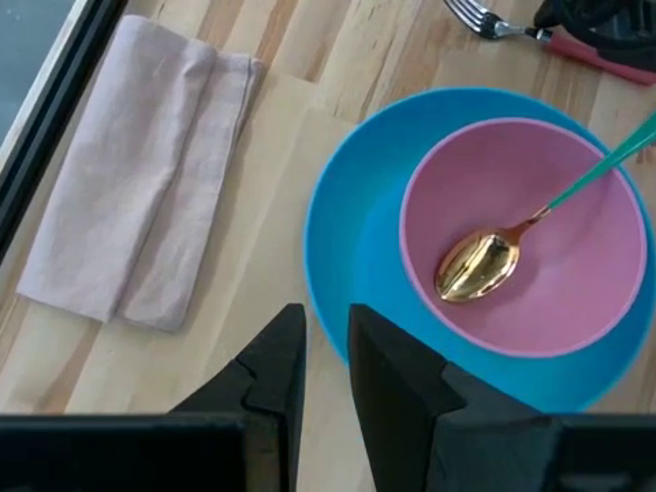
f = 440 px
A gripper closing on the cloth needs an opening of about 12 centimeters.
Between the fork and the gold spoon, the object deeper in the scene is the fork.
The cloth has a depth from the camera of 34 centimeters.
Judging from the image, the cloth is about 23 centimeters long.
